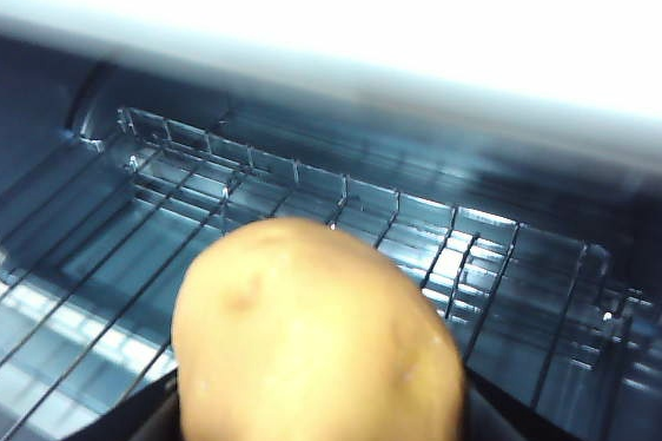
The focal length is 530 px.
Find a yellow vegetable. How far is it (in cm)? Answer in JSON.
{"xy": [322, 386], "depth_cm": 8.7}
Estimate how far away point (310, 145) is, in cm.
29.0
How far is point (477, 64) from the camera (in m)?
0.069
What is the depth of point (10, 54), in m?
0.230
